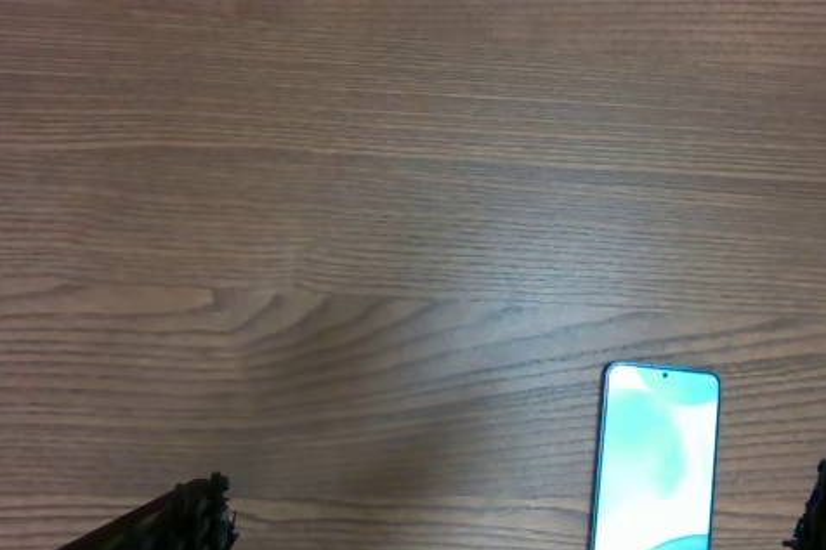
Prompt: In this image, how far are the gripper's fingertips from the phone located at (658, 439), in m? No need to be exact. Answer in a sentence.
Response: Measured at the fingertips, my distance to the phone located at (658, 439) is 0.28 m.

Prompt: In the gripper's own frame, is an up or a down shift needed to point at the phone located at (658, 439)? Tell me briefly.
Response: The gripper should go down.

